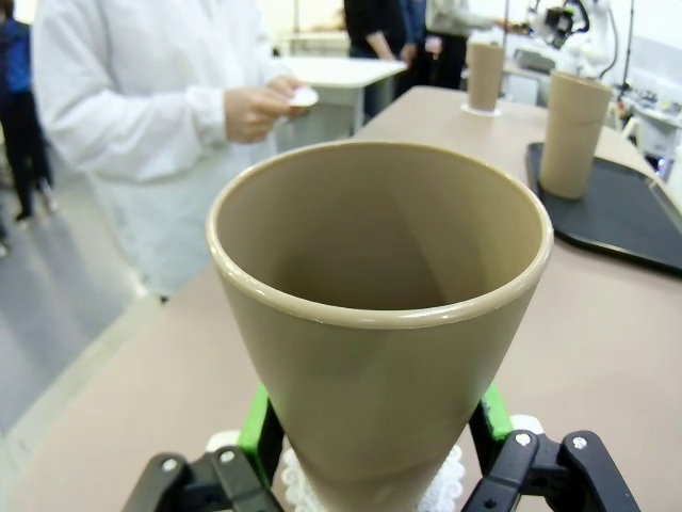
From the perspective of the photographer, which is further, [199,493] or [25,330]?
[25,330]

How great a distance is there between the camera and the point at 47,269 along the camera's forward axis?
5.392 ft

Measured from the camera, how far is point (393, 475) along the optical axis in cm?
9.8

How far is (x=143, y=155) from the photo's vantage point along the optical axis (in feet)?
1.541

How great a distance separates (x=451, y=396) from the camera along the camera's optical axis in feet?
0.242

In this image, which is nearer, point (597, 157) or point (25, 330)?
point (597, 157)

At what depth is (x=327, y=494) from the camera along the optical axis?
0.126m

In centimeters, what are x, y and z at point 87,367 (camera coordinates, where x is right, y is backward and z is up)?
(-93.6, -118.2, -38.7)

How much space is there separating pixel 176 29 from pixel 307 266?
1.710 ft

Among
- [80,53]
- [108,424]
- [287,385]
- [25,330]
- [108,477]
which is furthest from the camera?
[25,330]

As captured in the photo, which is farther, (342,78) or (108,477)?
(342,78)

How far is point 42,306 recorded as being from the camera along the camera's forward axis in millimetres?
1415

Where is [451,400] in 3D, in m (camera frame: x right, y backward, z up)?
(0.023, -0.075, -0.029)

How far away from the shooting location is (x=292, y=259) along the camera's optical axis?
11.9cm

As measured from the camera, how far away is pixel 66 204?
7.432ft

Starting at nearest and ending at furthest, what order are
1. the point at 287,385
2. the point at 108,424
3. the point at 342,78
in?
the point at 287,385 < the point at 108,424 < the point at 342,78

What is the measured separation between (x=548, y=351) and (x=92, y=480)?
12.54 inches

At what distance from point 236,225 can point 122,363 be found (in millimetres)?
222

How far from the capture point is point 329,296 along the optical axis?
136 mm

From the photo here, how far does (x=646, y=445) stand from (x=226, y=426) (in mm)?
273

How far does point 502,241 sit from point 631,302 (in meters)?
0.298

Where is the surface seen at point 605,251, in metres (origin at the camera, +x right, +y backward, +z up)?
(0.283, -0.347, 0.012)

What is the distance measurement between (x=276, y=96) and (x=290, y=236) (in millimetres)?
457
